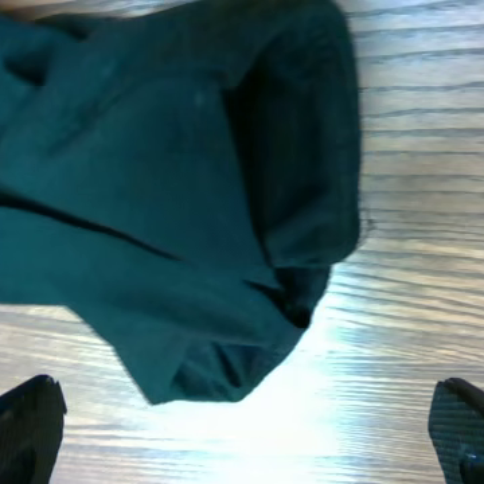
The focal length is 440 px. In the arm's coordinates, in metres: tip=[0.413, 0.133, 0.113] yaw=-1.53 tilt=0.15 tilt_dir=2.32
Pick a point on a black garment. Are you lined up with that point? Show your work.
Black garment: pixel (98, 166)
Where the gripper would land: (277, 192)
Offset right in the image ≈ -0.079 m
Offset up in the image ≈ 0.009 m
Image right, in the arm's axes = (cos(yaw), sin(yaw)) = (cos(-1.53), sin(-1.53)) = (0.041, -0.999)
Image up, in the arm's axes = (-sin(yaw), cos(yaw)) = (0.999, 0.041)
Move = offset right * image right + offset up * image up = -0.079 * (0.041, -0.999) + 0.009 * (0.999, 0.041) = (0.006, 0.079) m
New position = tip + move = (0.413, 0.133) + (0.006, 0.079) = (0.419, 0.212) m
Length of the move = sqrt(0.006^2 + 0.079^2) = 0.079 m
Lined up (within 0.02 m)? 0.079 >= 0.02, so no
